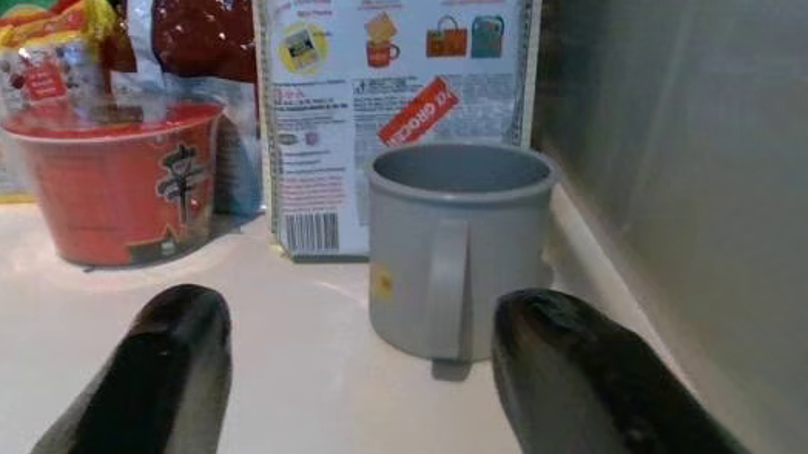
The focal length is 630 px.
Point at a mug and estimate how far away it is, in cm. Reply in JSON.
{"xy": [457, 209], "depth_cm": 23.9}
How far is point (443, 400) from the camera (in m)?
0.250
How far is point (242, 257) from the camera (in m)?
0.381
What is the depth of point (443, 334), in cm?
24.3
